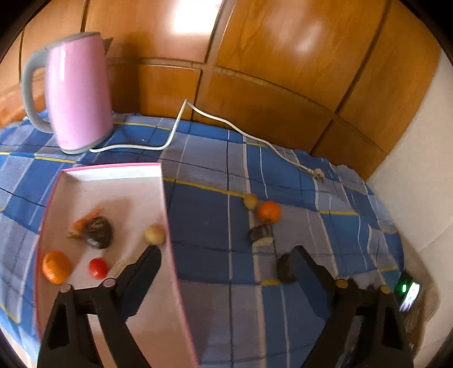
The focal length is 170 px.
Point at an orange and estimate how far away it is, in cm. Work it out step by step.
Location: (269, 211)
Opposite edges: (257, 212), (281, 212)
Size in the image = 281 - 257 = 24 px
Physical size ≈ 3.8 cm
Distance = focal length · physical size / size in the image = 170 · 3.8 / 24 = 26.9 cm
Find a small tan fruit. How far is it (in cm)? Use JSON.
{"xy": [155, 235], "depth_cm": 18.7}
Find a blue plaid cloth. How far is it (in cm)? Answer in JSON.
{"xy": [247, 320], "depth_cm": 17.2}
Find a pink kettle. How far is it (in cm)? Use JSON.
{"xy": [90, 120], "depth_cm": 22.7}
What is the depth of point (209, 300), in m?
0.179
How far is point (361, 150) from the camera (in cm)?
46.9
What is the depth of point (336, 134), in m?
0.438
